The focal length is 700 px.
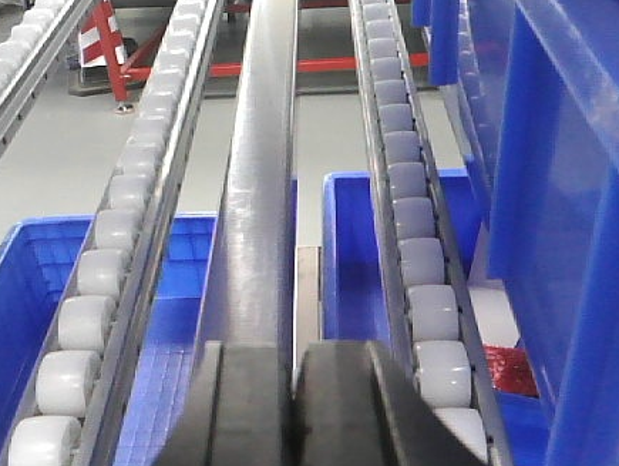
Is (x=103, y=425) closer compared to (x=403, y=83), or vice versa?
(x=103, y=425)

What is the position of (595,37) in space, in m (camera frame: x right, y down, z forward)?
(0.075, -0.051, 0.186)

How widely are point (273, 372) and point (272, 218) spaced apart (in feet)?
0.849

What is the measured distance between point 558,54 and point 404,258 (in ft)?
0.662

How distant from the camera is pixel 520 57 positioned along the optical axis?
260 mm

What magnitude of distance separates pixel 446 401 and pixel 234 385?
244 millimetres

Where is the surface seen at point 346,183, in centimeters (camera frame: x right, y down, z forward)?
(5.1, -6.9, 97.2)

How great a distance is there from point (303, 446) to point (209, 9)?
25.41 inches

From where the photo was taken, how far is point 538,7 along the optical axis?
217mm

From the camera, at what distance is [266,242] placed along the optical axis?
34.5 cm

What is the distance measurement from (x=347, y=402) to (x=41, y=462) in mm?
233

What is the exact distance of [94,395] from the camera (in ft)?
1.052

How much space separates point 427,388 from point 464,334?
3.7 centimetres

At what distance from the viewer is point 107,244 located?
0.402 meters

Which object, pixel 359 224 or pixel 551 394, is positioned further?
pixel 359 224

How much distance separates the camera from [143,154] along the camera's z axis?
1.557ft

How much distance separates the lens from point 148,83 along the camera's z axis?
0.577 metres

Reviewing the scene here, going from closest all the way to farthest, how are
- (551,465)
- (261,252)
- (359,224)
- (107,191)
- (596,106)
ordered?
(596,106), (551,465), (261,252), (107,191), (359,224)

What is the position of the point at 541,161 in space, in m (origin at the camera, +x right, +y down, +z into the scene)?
(0.087, -0.027, 0.268)

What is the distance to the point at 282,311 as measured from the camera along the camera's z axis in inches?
12.29

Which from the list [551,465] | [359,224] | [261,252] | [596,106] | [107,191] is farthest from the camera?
[359,224]

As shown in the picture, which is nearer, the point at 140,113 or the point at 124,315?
the point at 124,315

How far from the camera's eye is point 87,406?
1.034 feet
